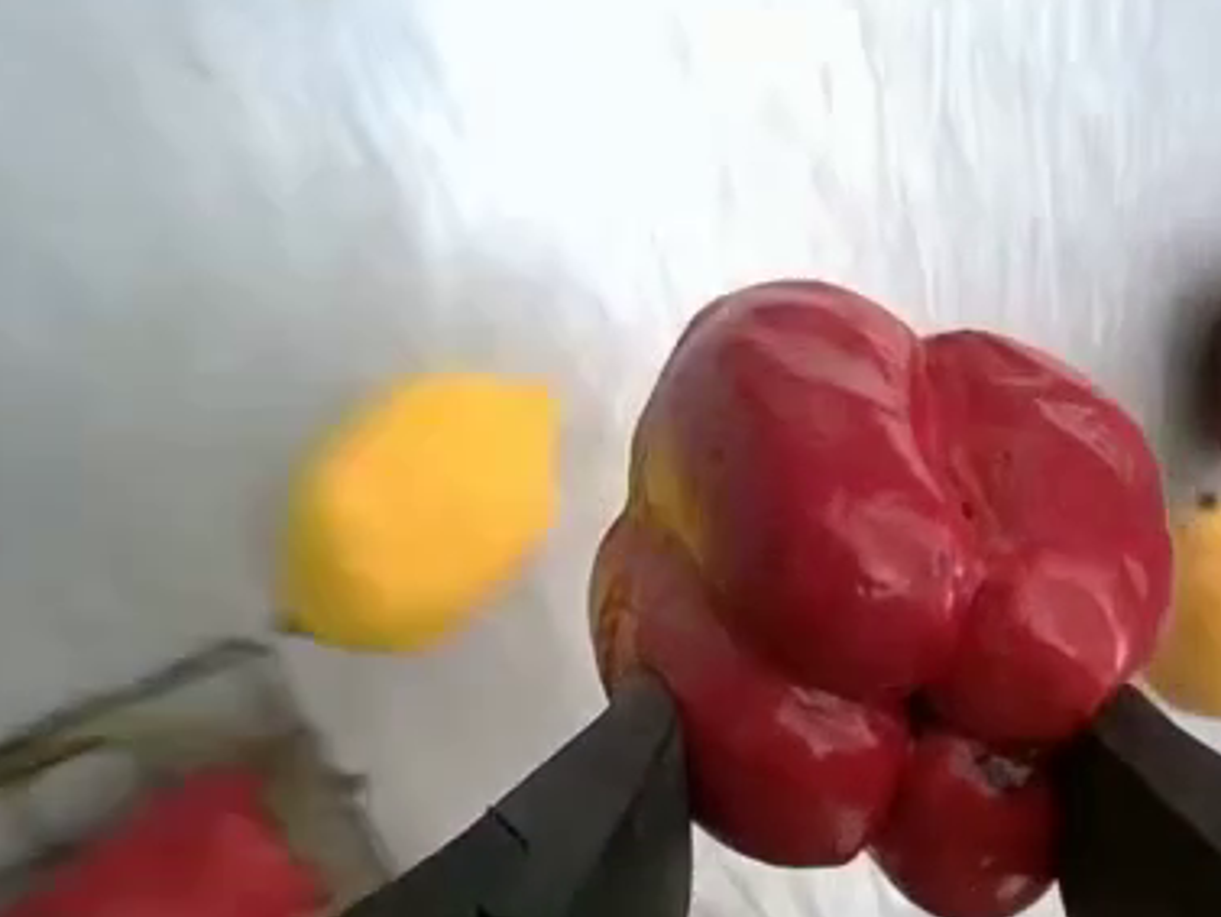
### Ignore everything else; how wide is the yellow lemon at (419,507)?
55 millimetres.

### Tell me the distance from the camera to the red pepper at (889,552).
94 millimetres.

